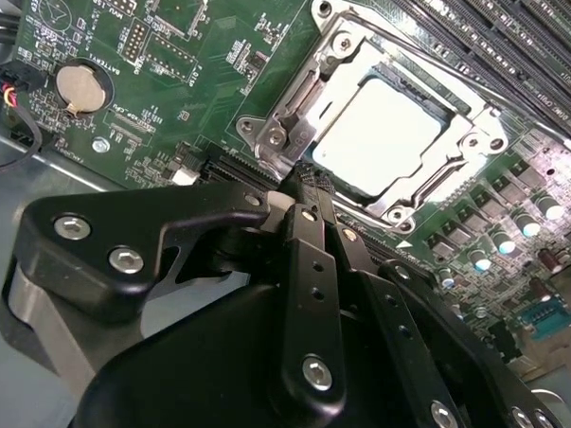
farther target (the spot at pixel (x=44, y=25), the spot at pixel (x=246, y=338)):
The spot at pixel (x=44, y=25)
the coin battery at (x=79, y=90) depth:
152 mm
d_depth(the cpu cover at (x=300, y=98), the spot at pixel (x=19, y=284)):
80 mm
